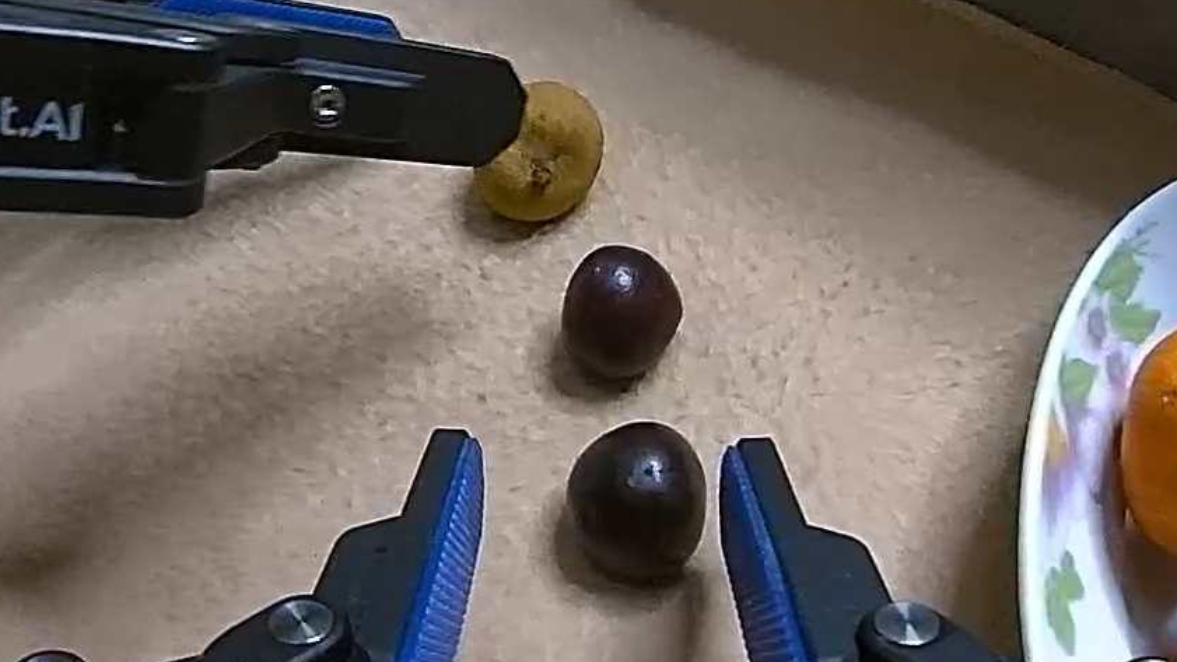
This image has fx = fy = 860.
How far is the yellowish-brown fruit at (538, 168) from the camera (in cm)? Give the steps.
Real span ≈ 2.9 cm
Edge pixels: (509, 218), (583, 96)
Span in the image = √((583 - 509)² + (218 - 96)²) = 143 px
Distance from the camera = focal length · real span / span in the image = 860 · 2.9 / 143 = 17.4 cm
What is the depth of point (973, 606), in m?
0.124
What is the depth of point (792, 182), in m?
0.183
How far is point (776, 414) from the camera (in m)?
0.150
